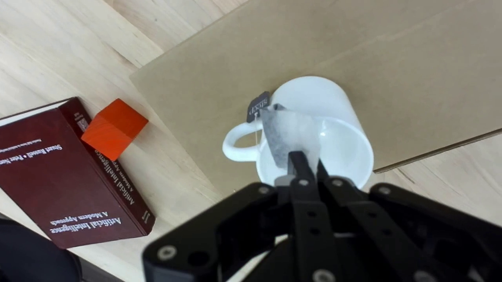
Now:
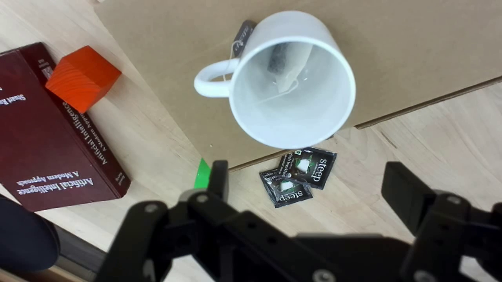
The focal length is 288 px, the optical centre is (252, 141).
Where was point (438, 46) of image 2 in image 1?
[449, 99]
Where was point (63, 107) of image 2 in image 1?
[95, 155]
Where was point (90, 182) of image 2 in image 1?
[118, 221]
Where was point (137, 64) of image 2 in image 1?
[166, 121]
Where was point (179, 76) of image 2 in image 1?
[205, 131]
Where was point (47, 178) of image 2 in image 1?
[78, 217]
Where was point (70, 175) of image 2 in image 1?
[100, 215]
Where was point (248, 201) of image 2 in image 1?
hidden
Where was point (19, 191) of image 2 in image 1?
[51, 230]
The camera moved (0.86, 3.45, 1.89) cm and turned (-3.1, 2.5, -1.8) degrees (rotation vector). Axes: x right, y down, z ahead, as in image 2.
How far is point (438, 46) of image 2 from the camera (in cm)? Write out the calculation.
Match in image 1: (449, 99)
Lens distortion: small
With the camera's turn undone = (449, 99) rotated by (3.1, -2.5, 1.8) degrees = (434, 90)
Disparity in y = 90 - 46 = 44 px
Pixels from centre = 90 - 141 = -51 px
Depth = (focal length · move down - pixels from centre · move ahead) / disparity = (288 · 3.45 - (-51) · 1.89) / 44 = (993.6 - (-96.39)) / 44 = 1089.99 / 44 = 24.8 cm
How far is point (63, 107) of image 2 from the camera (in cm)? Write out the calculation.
Match in image 1: (95, 155)
Lens distortion: small
With the camera's turn undone = (95, 155) rotated by (3.1, -2.5, 1.8) degrees = (78, 134)
Disparity in y = 134 - 107 = 27 px
Pixels from centre = 134 - 141 = -7 px
Depth = (focal length · move down - pixels from centre · move ahead) / disparity = (288 · 3.45 - (-7) · 1.89) / 27 = (993.6 - (-13.23)) / 27 = 1006.83 / 27 = 37.3 cm
